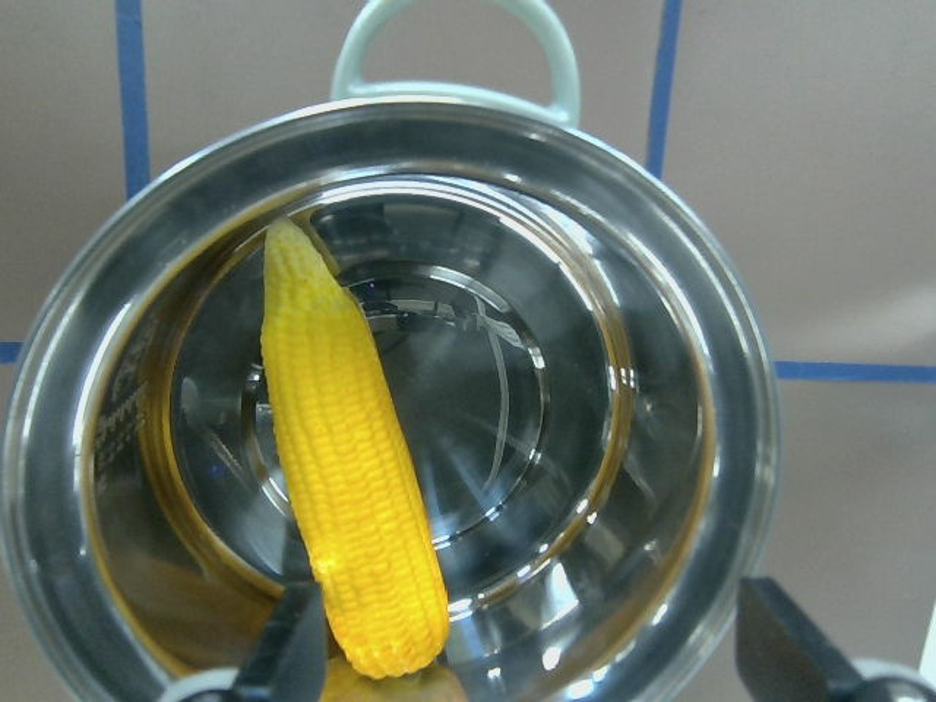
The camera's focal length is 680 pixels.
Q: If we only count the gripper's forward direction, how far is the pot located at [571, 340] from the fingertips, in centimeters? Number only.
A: 12
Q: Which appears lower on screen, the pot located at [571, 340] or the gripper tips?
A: the gripper tips
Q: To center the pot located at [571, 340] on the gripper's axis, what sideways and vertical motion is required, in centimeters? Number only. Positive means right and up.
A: (3, 5)
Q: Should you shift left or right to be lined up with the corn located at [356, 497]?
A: left
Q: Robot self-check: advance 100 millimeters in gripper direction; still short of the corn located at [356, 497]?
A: no
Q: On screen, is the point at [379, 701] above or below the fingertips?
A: below
